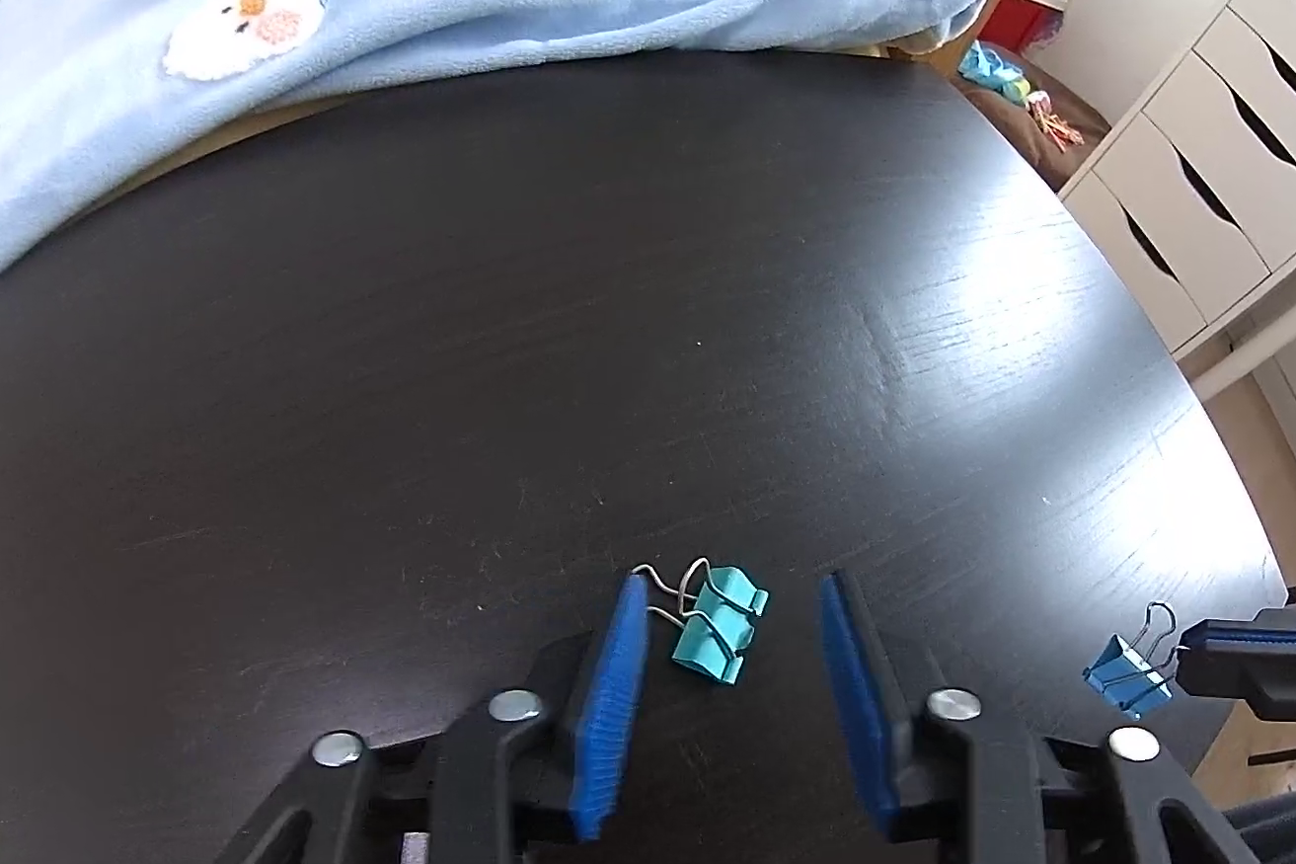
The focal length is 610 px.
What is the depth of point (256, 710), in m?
0.102
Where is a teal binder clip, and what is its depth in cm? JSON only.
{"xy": [718, 626], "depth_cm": 13.6}
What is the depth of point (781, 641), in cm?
14.8
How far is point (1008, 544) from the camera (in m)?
0.179
